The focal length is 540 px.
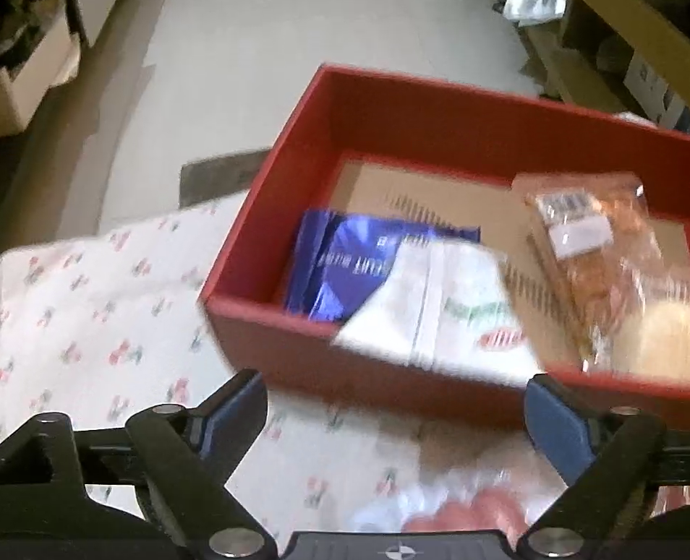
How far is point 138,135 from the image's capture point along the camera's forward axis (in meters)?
0.856

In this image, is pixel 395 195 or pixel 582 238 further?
pixel 395 195

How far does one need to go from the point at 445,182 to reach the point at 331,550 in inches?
12.38

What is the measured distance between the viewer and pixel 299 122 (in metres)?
0.291

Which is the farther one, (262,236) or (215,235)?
(215,235)

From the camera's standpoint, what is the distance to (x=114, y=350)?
0.914 ft

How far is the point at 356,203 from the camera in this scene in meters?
0.342

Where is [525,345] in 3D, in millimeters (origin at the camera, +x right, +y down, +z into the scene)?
(66, 24, 189)

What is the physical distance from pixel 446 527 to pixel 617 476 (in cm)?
16.0

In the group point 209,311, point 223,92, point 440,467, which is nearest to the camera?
point 209,311

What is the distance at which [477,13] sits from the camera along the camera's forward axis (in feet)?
3.732

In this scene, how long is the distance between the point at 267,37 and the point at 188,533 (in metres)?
1.142

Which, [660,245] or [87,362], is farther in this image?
[660,245]

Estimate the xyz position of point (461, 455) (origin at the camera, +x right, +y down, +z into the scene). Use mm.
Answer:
(54, 85, 245)

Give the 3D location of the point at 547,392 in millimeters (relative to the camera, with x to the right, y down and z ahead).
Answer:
(45, 25, 113)

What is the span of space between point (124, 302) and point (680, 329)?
11.74 inches

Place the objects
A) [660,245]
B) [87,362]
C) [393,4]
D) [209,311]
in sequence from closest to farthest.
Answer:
[209,311] < [87,362] < [660,245] < [393,4]

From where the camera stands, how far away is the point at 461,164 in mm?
351

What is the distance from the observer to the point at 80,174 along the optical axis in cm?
79.7

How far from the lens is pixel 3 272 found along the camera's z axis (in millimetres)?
296

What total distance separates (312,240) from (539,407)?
0.678ft

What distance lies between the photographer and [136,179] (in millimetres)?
791

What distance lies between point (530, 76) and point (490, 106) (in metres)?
0.753
